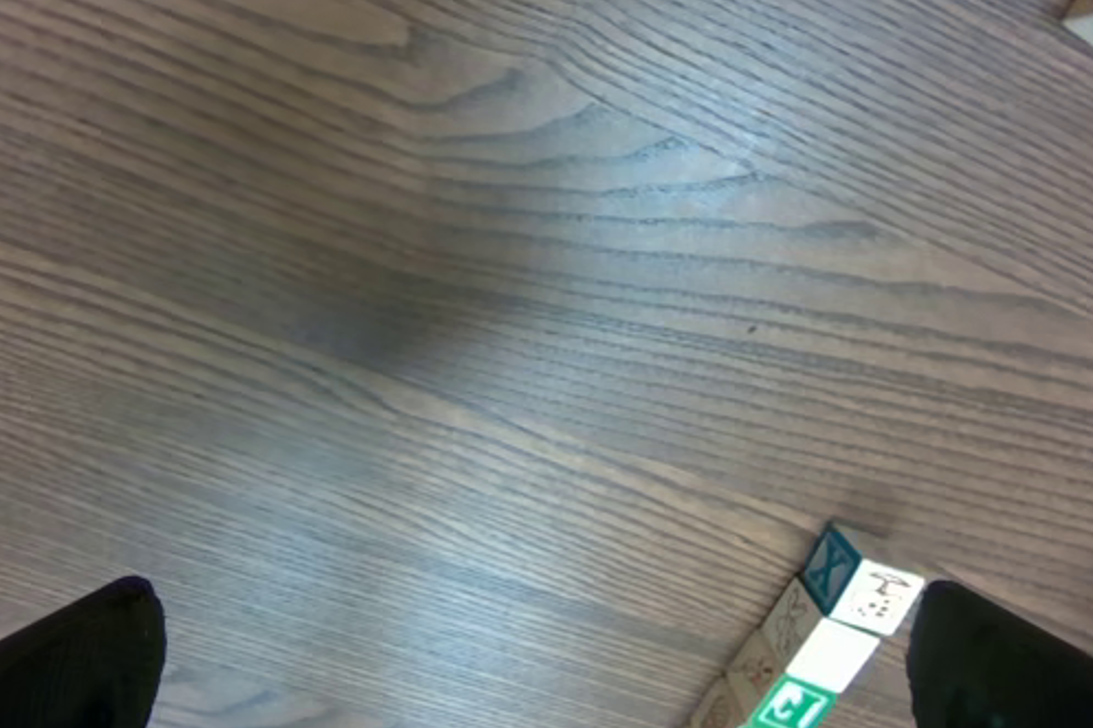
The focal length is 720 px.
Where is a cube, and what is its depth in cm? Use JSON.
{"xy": [863, 588], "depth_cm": 28.5}
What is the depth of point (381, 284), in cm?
26.8
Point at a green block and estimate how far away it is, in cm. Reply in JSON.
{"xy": [790, 715], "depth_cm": 30.4}
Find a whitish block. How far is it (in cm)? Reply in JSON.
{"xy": [823, 649], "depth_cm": 29.4}
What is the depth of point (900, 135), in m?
0.261
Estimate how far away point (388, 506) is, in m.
0.296
